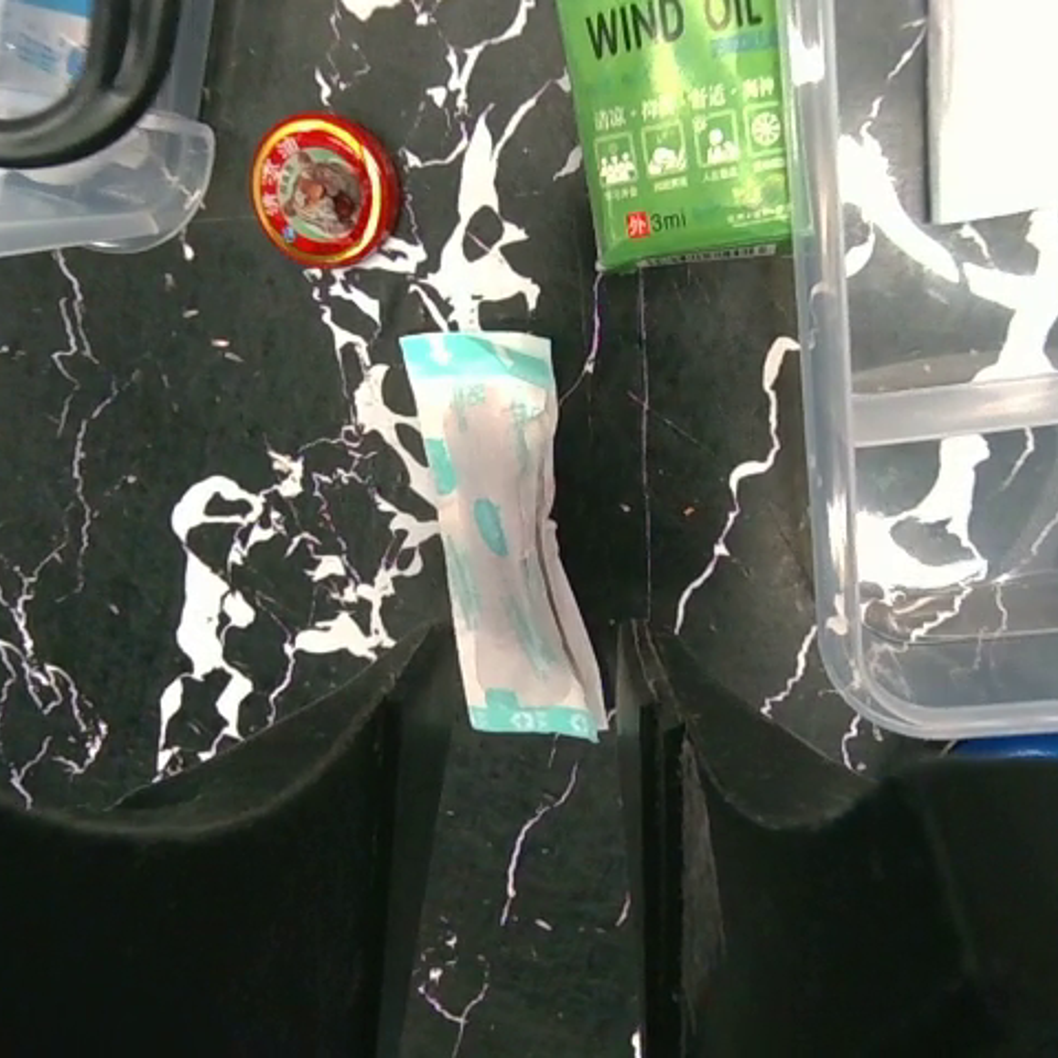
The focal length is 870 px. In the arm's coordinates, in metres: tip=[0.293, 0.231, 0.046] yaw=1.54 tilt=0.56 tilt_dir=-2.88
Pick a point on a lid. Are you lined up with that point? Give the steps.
Lid: at (322, 175)
Going straight down, the gripper lands at: (559, 580)
Gap right in the picture ~ -0.041 m
Gap up in the picture ~ 0.075 m
Picture right, in the arm's axes = (cos(yaw), sin(yaw)) = (cos(1.54), sin(1.54)) = (0.031, 1.000)
Picture up, in the arm's axes = (-sin(yaw), cos(yaw)) = (-1.000, 0.031)
Move = gap right * picture right + gap up * picture up = -0.041 * (0.031, 1.000) + 0.075 * (-1.000, 0.031) = (-0.076, -0.039) m
Goal = tip + move = (0.293, 0.231) + (-0.076, -0.039) = (0.217, 0.192) m
Length of the move = sqrt((-0.076)**2 + (-0.039)**2) = 0.085 m
Lined up (within 0.02 m)? 0.085 >= 0.02, so no
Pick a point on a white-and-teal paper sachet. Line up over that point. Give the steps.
White-and-teal paper sachet: at (483, 386)
Going straight down, the gripper lands at: (559, 580)
Gap right in the picture ~ -0.013 m
Gap up in the picture ~ 0.039 m
Picture right, in the arm's axes = (cos(yaw), sin(yaw)) = (cos(1.54), sin(1.54)) = (0.031, 1.000)
Picture up, in the arm's axes = (-sin(yaw), cos(yaw)) = (-1.000, 0.031)
Move = gap right * picture right + gap up * picture up = -0.013 * (0.031, 1.000) + 0.039 * (-1.000, 0.031) = (-0.039, -0.012) m
Goal = tip + move = (0.293, 0.231) + (-0.039, -0.012) = (0.254, 0.219) m
Length of the move = sqrt((-0.039)**2 + (-0.012)**2) = 0.041 m
Lined up to begin with (within 0.02 m)? 0.041 >= 0.02, so no
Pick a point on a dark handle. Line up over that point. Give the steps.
Dark handle: at (131, 31)
Going straight down, the gripper lands at: (559, 580)
Gap right in the picture ~ -0.033 m
Gap up in the picture ~ 0.085 m
Picture right, in the arm's axes = (cos(yaw), sin(yaw)) = (cos(1.54), sin(1.54)) = (0.031, 1.000)
Picture up, in the arm's axes = (-sin(yaw), cos(yaw)) = (-1.000, 0.031)
Move = gap right * picture right + gap up * picture up = -0.033 * (0.031, 1.000) + 0.085 * (-1.000, 0.031) = (-0.086, -0.030) m
Goal = tip + move = (0.293, 0.231) + (-0.086, -0.030) = (0.207, 0.201) m
Length of the move = sqrt((-0.086)**2 + (-0.030)**2) = 0.091 m
Lined up to begin with (within 0.02 m)? 0.091 >= 0.02, so no
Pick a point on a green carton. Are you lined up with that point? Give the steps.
Green carton: at (675, 78)
Going straight down, the gripper lands at: (559, 580)
Gap right in the picture ~ 0.019 m
Gap up in the picture ~ 0.088 m
Picture right, in the arm's axes = (cos(yaw), sin(yaw)) = (cos(1.54), sin(1.54)) = (0.031, 1.000)
Picture up, in the arm's axes = (-sin(yaw), cos(yaw)) = (-1.000, 0.031)
Move = gap right * picture right + gap up * picture up = 0.019 * (0.031, 1.000) + 0.088 * (-1.000, 0.031) = (-0.087, 0.022) m
Goal = tip + move = (0.293, 0.231) + (-0.087, 0.022) = (0.206, 0.253) m
Length of the move = sqrt((-0.087)**2 + 0.022**2) = 0.090 m
Lined up (within 0.02 m)? 0.090 >= 0.02, so no
